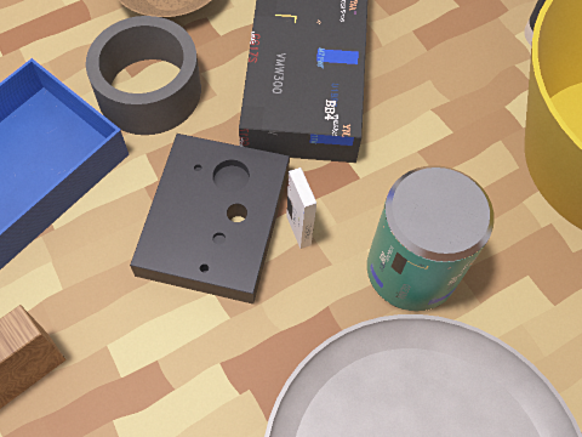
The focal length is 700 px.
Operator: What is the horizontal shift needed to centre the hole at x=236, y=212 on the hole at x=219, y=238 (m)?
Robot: 0.027
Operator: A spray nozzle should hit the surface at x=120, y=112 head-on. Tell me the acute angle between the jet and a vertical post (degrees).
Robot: 90
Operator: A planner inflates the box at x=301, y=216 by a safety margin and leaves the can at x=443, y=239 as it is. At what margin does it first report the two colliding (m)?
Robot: 0.048
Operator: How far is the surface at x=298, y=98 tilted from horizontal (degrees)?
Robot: 0
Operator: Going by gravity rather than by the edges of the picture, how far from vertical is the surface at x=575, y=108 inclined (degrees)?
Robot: 90
